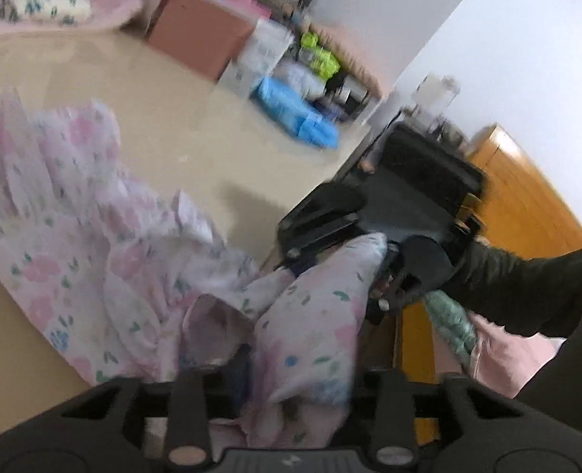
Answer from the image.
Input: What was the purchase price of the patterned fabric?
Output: The photo cannot show that.
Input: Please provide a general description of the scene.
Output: A black robotic gripper is engaged with a piece of pale floral fabric that lies bunched on a beige surface. Assorted items, including something bright blue, are visible in the background. Parts of another gripper appear blurred along the lower edge of the view.
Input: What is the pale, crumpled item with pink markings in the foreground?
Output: It is a piece of floral-patterned fabric.
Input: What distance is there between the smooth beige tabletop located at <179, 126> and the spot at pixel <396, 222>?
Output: 25.8 cm
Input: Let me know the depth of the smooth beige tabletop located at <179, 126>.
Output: 36.9 cm
